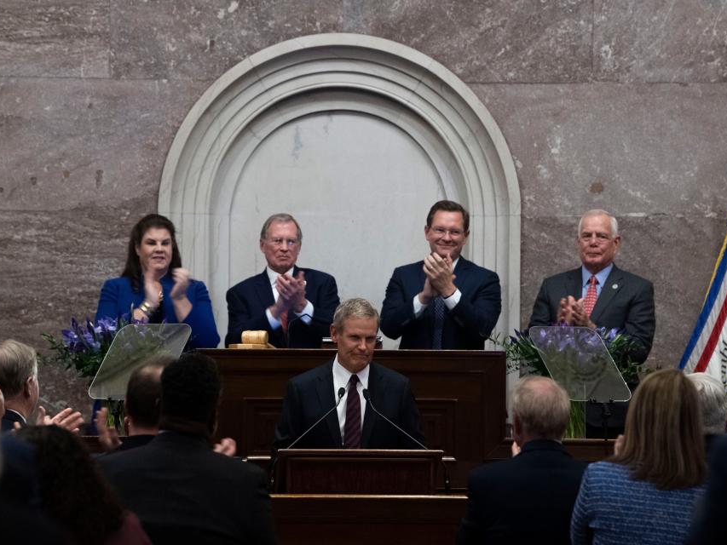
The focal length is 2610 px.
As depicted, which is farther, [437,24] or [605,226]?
[437,24]

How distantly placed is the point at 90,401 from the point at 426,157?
2829 millimetres

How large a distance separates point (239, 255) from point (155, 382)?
32.7ft

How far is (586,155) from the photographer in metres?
16.7

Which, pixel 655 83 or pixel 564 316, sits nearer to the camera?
pixel 564 316

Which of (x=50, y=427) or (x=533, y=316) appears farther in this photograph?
(x=533, y=316)

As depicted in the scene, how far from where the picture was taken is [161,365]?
7517mm

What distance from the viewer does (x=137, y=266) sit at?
1392 centimetres

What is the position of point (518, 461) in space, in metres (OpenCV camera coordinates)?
(0.46, 0.56, 7.75)

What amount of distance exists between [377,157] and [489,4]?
4.39 feet

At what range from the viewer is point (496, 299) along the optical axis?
549 inches

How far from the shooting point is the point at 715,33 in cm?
1685

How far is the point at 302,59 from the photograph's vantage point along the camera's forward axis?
1700cm

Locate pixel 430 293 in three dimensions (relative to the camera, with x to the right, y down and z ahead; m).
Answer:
(0.35, 0.11, 13.41)

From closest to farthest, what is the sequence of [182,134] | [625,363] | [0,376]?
[0,376] → [625,363] → [182,134]

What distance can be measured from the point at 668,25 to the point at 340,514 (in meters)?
7.78

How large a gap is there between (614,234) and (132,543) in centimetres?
882

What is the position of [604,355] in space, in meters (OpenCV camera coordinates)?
(1.12, 0.39, 12.11)

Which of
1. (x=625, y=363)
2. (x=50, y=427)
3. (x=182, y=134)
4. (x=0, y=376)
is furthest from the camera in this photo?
(x=182, y=134)

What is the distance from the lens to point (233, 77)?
54.8 ft

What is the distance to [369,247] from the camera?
1741cm

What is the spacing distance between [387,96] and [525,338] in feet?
15.8

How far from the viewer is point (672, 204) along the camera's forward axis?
16.7 m
